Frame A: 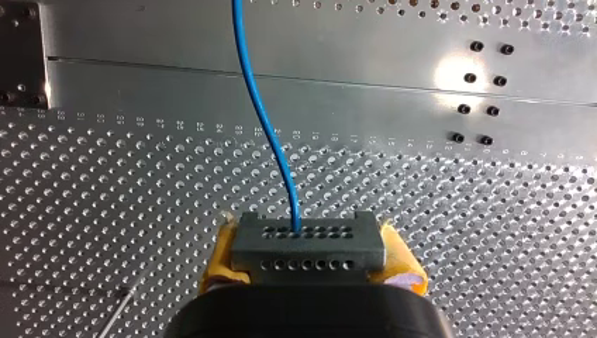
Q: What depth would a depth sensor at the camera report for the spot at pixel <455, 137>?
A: The camera is 17.3 inches from the spot at pixel <455, 137>.
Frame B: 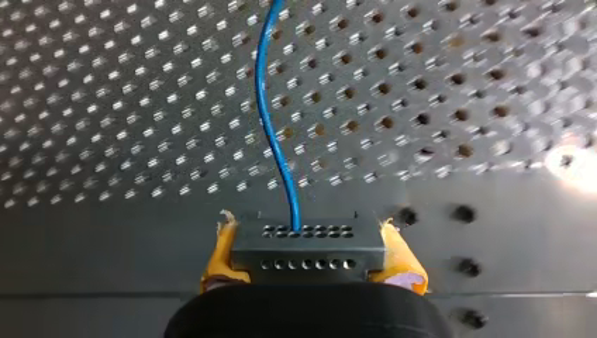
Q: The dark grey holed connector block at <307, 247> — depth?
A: 4.3 inches from the camera.
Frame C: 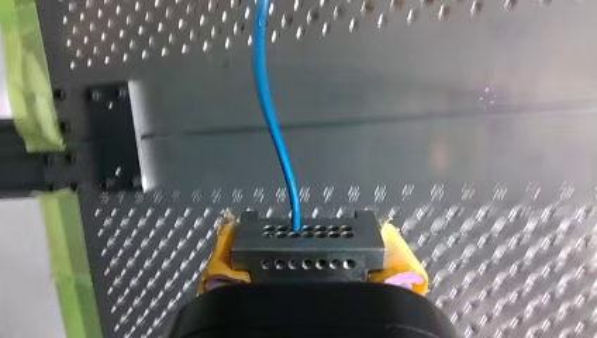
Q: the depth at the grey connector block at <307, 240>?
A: Maybe 4.4 inches.
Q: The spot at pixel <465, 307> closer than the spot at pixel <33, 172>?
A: Yep.
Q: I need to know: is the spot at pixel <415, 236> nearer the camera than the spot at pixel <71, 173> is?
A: Yep.
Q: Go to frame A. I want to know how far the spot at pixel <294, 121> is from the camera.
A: Estimated at 17.1 inches.
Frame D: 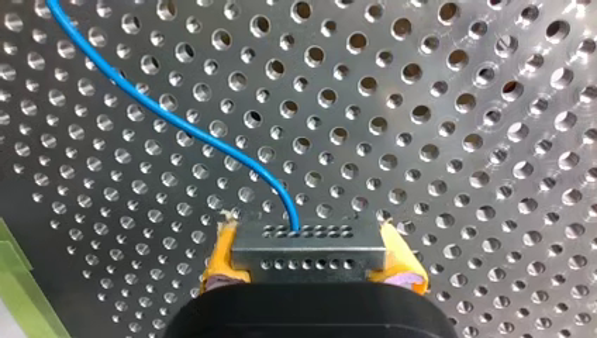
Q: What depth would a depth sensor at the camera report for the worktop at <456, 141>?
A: 8.1 inches from the camera.
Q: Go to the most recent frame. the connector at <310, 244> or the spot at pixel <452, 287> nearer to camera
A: Pretty sure it's the connector at <310, 244>.
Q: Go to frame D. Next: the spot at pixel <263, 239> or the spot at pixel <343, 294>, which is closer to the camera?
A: The spot at pixel <343, 294>, by the look of it.
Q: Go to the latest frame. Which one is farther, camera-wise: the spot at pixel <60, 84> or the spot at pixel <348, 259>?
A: the spot at pixel <60, 84>
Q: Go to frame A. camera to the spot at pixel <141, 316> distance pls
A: The depth is 19.9 inches.
